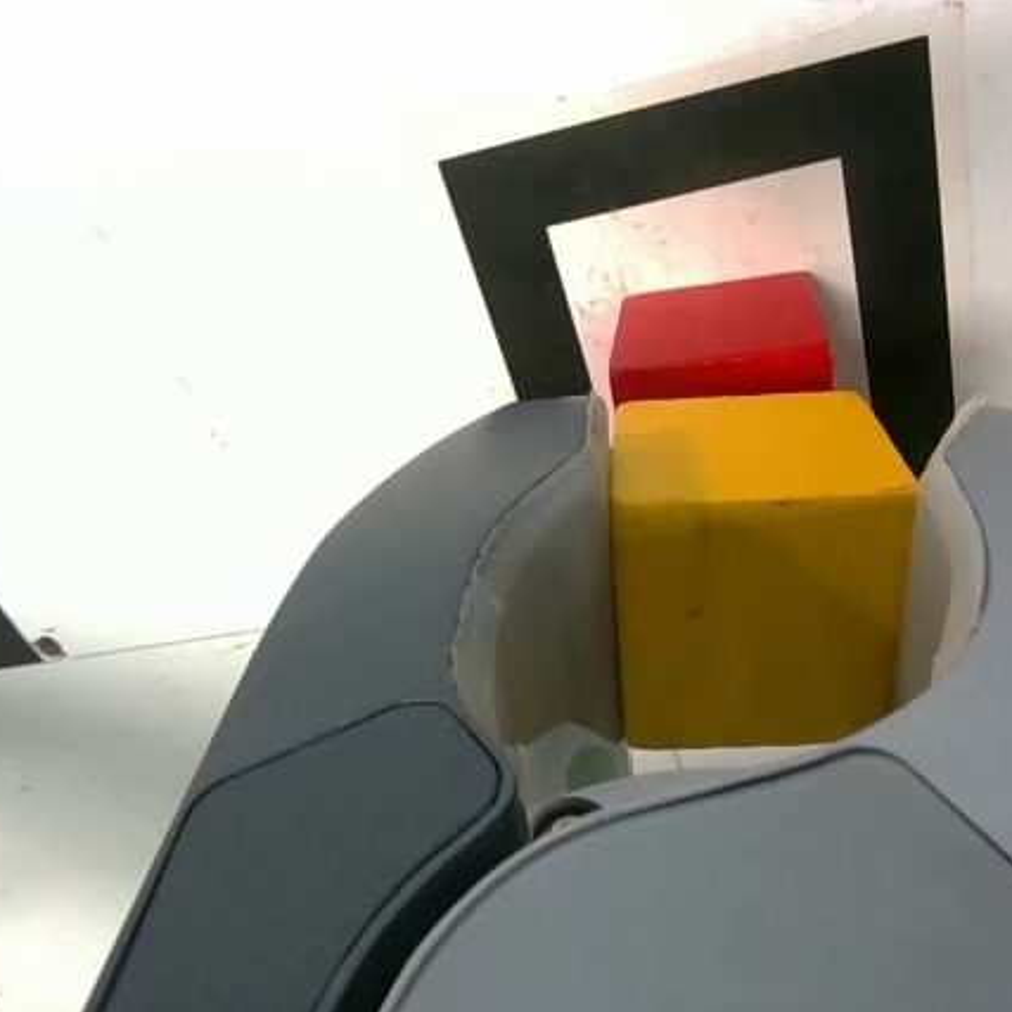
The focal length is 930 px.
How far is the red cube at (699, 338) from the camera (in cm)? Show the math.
Physical span ~ 4.1 cm
Edges: (611, 345), (829, 330)
Span in the image = sqrt((829 - 611)**2 + (345 - 330)**2) = 219 px
Distance = focal length * physical span / span in the image = 930 * 4.1 / 219 = 17.4 cm
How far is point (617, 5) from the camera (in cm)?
17.2
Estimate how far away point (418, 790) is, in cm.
6.8
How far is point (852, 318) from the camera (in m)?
0.201
